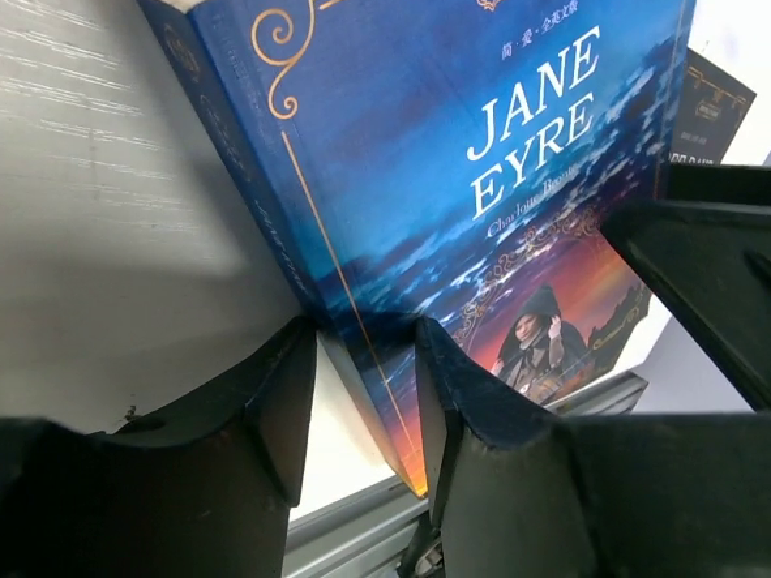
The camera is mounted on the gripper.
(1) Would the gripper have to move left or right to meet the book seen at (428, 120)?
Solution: right
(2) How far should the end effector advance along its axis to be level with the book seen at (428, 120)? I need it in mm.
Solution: 8 millimeters
